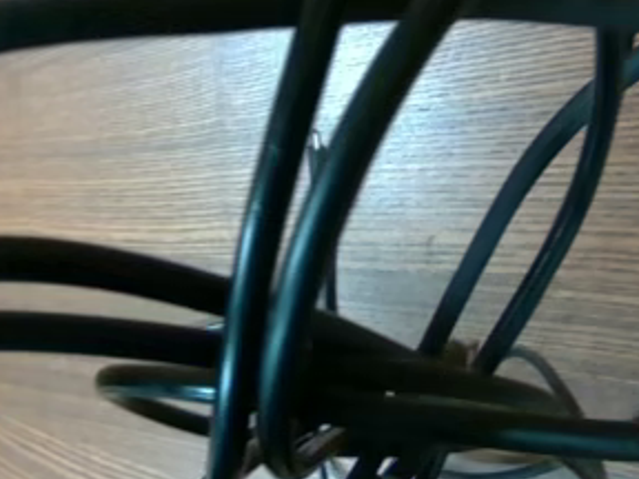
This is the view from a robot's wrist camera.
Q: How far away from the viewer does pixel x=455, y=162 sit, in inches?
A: 10.1 inches
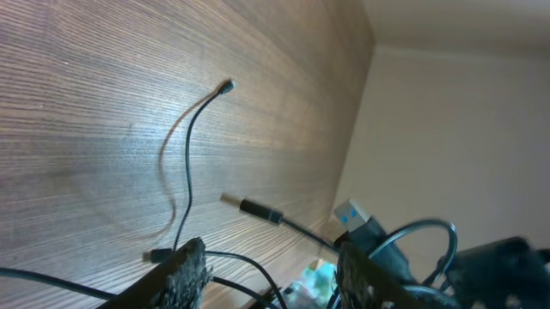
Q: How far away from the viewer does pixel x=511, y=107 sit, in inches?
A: 30.6 inches
